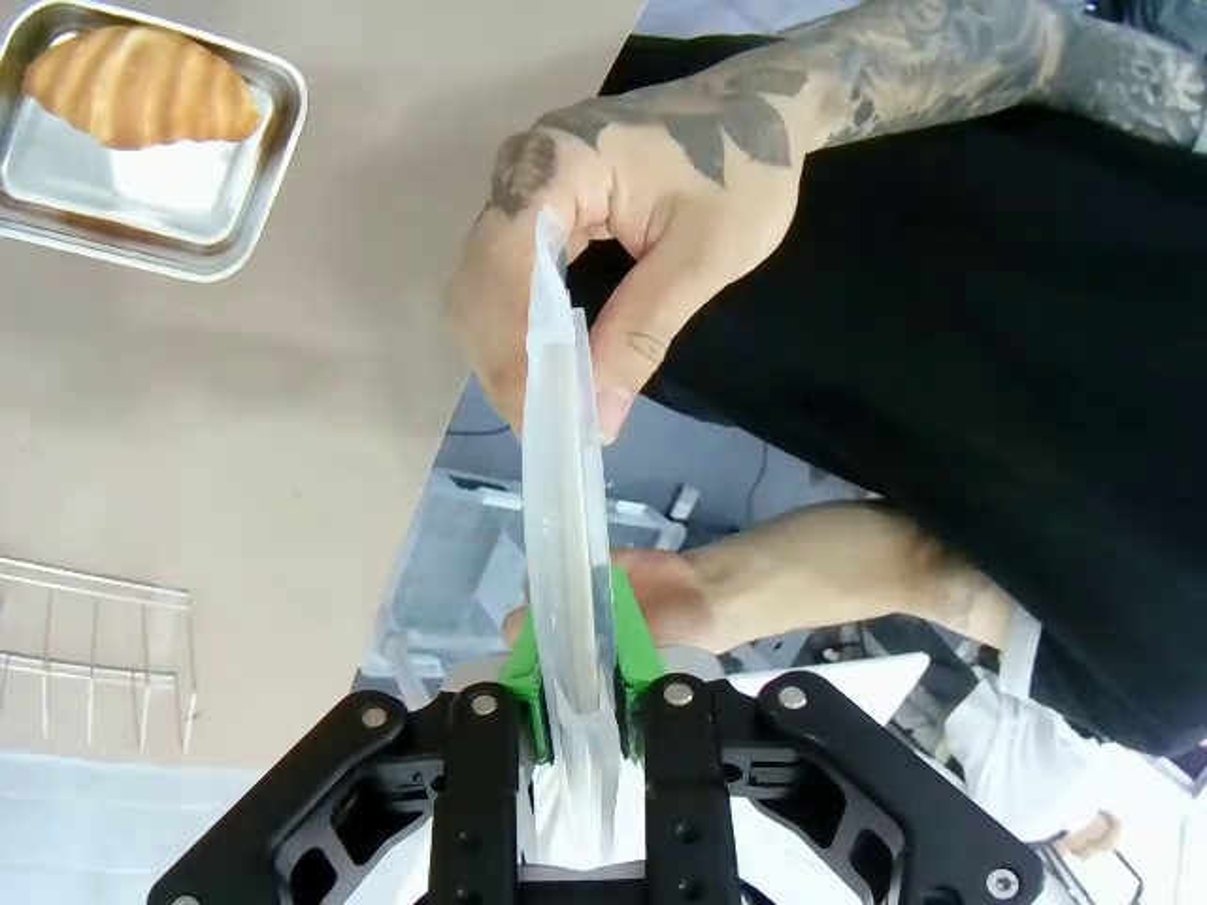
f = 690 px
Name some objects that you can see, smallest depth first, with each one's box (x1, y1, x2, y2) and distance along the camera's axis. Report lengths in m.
croissant: [25, 26, 260, 149], 0.244 m
metal tray: [0, 0, 307, 281], 0.337 m
metal wire rack: [0, 558, 198, 752], 0.386 m
clear plastic bin: [360, 469, 685, 694], 1.689 m

